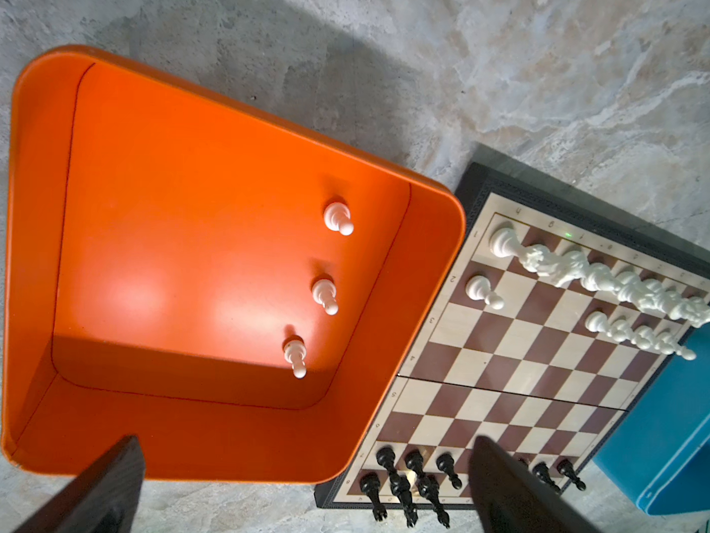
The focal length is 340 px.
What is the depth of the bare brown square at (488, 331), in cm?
24.0
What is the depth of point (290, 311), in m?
0.225
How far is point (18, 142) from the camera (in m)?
0.113
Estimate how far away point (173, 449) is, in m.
0.199
